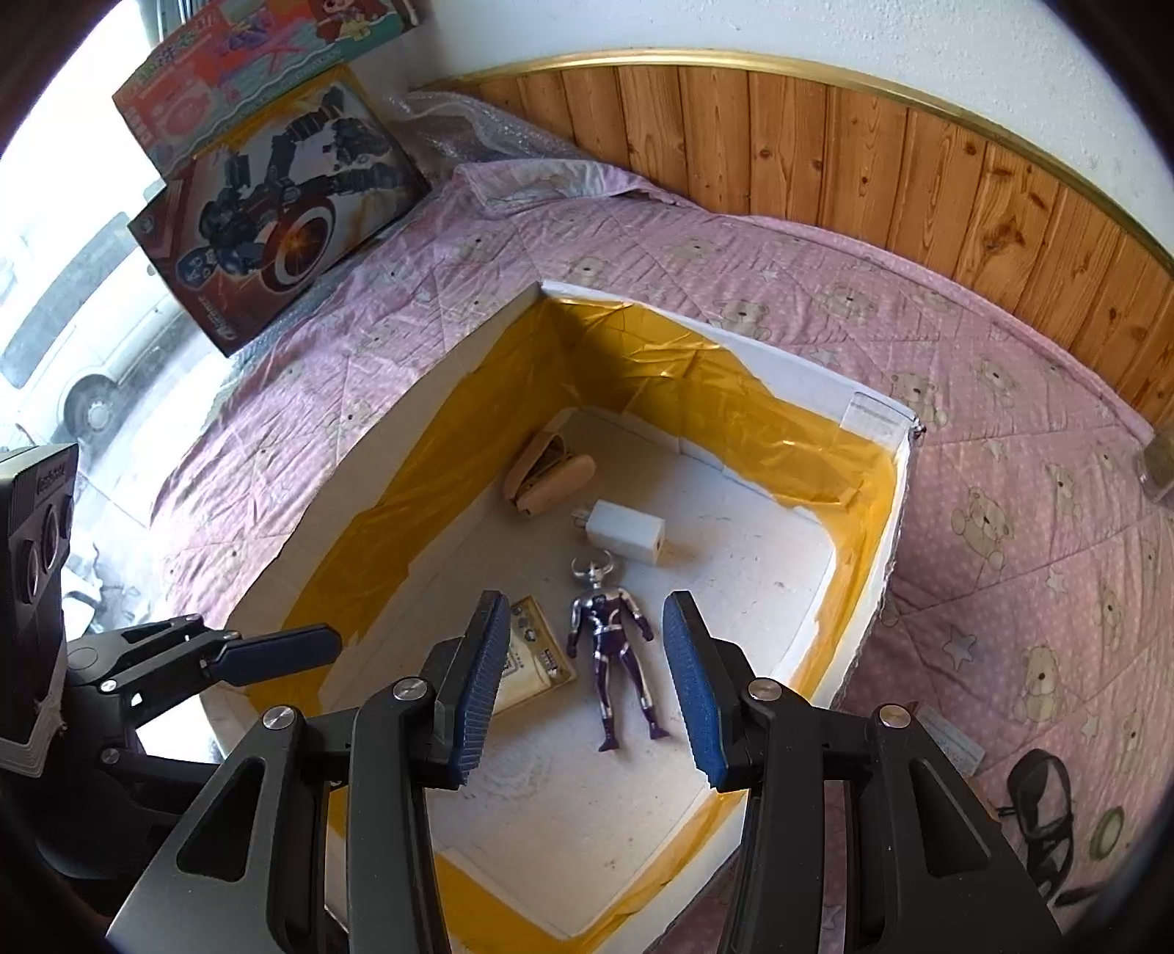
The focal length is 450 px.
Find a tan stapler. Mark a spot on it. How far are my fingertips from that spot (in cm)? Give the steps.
Where the fingertips would meet: pixel (585, 611), depth ≈ 12.9 cm
Tan stapler: pixel (544, 475), depth ≈ 29.9 cm
Forward = object depth - fingertip depth = 29.9 - 12.9 = 17.0 cm
Right of the fingertips ≈ -2.6 cm
Down from the fingertips ≈ -4.4 cm
Total distance = √(forward² + right² + down²) = √(17.0² + (-2.6)² + (-4.4)²) = 17.8 cm
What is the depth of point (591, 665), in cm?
24.7
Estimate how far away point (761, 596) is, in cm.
25.1
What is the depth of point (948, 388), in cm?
30.2
